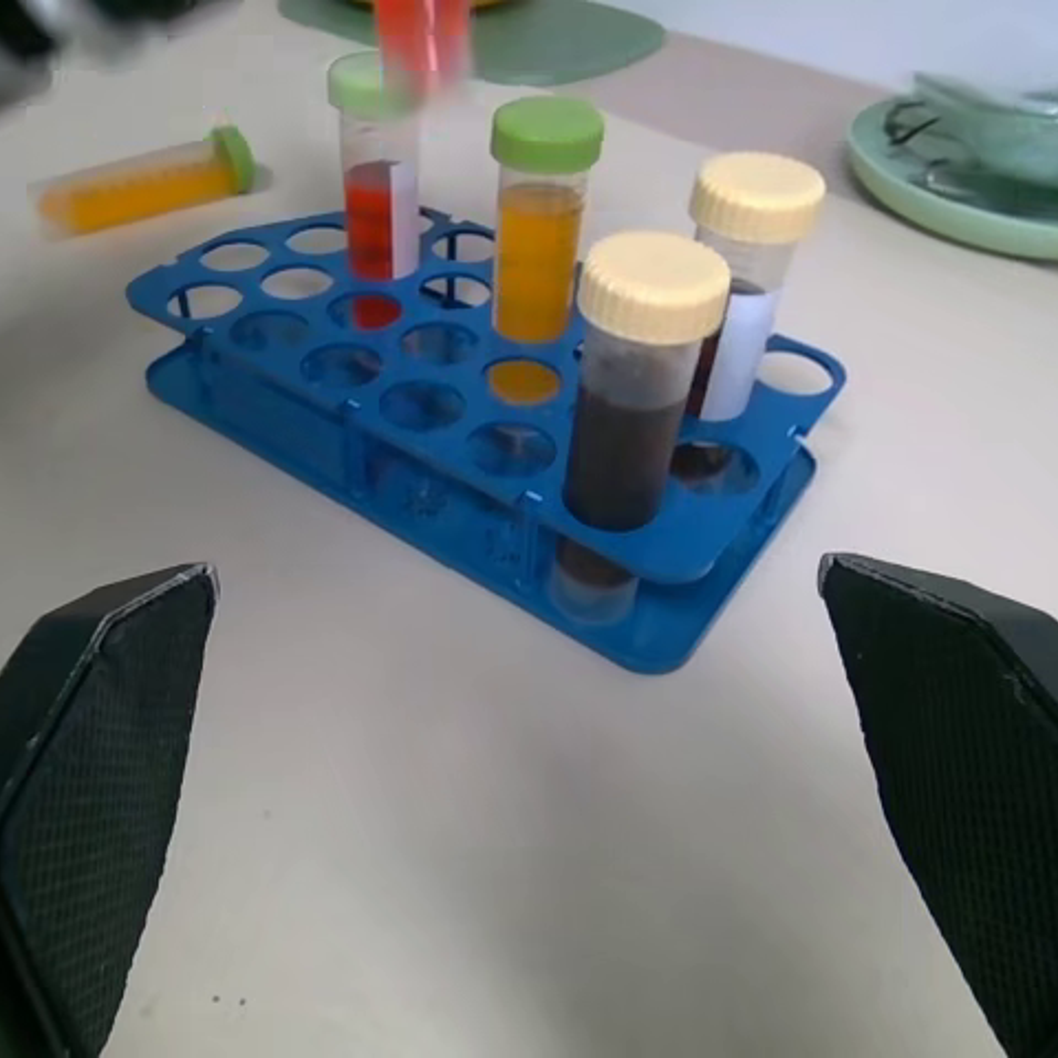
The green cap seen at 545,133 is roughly 3.3 cm across.
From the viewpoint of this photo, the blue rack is 27.9 cm away.
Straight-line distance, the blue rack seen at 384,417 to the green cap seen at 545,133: 9.8 cm.
